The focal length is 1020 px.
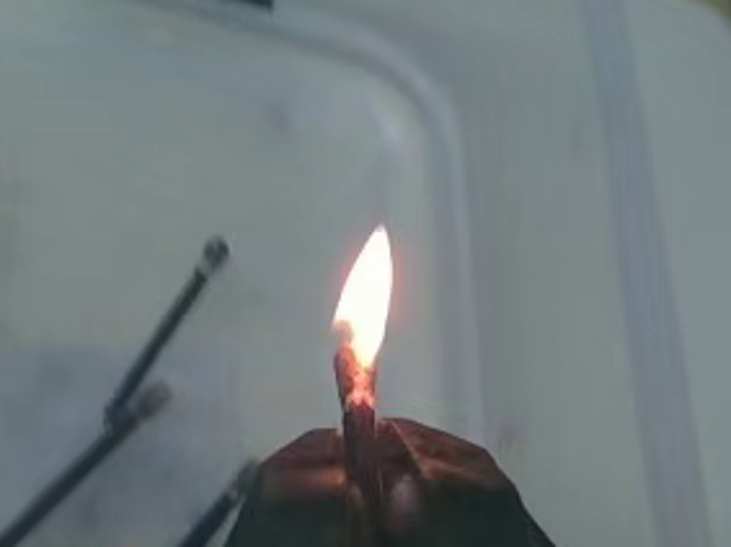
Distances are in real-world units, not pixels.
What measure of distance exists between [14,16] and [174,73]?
32 millimetres

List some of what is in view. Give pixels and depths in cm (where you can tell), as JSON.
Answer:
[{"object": "clear tray", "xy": [538, 70]}, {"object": "burning match", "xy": [357, 403], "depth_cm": 10.4}]

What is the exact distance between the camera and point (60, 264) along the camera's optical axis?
0.573ft

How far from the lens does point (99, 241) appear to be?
18.0 centimetres

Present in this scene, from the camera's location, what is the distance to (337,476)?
86 mm

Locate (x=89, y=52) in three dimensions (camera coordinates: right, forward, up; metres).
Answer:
(-0.054, 0.198, 0.043)

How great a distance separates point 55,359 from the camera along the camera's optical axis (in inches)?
6.55

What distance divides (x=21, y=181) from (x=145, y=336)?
36 mm

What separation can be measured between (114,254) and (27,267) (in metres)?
0.016

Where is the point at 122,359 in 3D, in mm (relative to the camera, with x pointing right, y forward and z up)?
(-42, 172, -15)

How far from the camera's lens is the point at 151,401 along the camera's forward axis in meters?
0.170

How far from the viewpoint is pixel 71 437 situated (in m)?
0.162

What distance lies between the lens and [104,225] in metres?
0.182

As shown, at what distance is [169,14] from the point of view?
0.696ft
